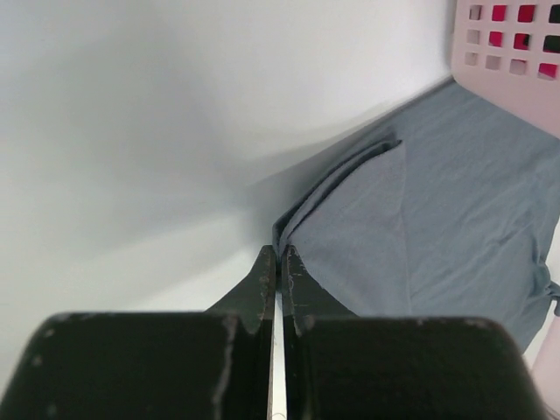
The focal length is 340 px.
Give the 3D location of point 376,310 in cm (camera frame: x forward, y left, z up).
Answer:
(25.3, -7.3, -7.7)

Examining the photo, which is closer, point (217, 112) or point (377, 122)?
point (217, 112)

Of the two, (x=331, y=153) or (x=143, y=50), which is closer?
(x=143, y=50)

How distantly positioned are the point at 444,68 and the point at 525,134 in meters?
0.142

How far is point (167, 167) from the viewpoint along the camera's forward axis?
0.474 ft

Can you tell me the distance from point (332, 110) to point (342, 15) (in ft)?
0.143

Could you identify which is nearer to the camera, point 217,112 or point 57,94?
point 57,94

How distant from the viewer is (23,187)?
0.396 ft

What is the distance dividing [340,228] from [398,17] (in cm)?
11.6

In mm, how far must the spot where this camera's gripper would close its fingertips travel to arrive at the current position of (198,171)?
48

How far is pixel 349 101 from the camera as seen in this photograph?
0.595 ft

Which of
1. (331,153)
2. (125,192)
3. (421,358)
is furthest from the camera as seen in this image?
(331,153)

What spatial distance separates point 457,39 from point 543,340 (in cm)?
78.1

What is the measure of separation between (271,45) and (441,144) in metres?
0.151

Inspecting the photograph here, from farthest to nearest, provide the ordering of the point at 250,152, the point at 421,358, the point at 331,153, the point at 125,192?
the point at 331,153
the point at 250,152
the point at 125,192
the point at 421,358

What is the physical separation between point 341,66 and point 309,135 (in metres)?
0.037

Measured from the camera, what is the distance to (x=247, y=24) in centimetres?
13.8

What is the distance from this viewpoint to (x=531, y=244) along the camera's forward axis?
15.98 inches

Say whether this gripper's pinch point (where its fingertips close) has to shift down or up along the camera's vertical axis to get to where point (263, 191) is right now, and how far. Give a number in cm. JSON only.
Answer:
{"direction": "up", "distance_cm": 2.6}

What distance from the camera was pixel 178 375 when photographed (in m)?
0.030

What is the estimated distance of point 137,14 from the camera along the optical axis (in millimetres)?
118

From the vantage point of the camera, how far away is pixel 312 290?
0.093m

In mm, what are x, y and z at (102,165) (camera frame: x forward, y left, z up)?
(131, 68, 16)

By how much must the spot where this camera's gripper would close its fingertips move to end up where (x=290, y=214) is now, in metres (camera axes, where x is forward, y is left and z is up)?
(0.044, -0.008, 0.013)

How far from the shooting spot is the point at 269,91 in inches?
6.08

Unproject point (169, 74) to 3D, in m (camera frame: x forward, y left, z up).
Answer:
(0.130, 0.042, 0.051)

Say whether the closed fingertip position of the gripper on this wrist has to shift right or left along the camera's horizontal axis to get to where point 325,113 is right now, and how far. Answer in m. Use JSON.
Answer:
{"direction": "right", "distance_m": 0.025}
